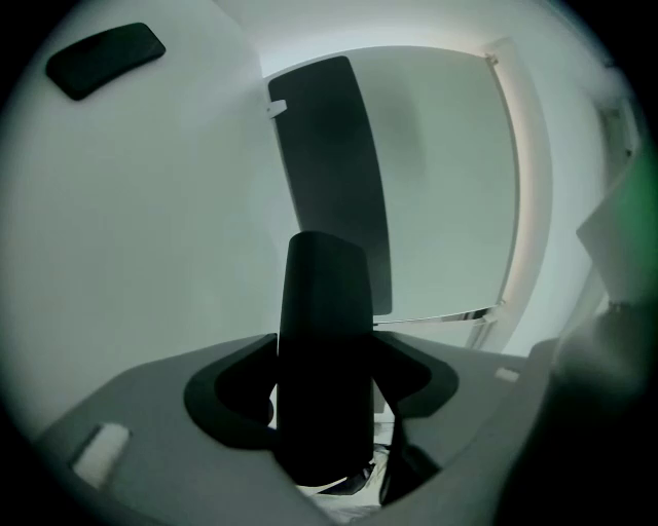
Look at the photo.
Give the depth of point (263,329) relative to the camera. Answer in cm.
26.2 centimetres

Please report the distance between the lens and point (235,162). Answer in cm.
21.8 centimetres

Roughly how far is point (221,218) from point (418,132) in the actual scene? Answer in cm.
57.8 centimetres

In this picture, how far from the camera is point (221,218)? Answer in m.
0.196 metres

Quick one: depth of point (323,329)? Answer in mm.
96 millimetres

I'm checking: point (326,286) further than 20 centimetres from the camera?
No

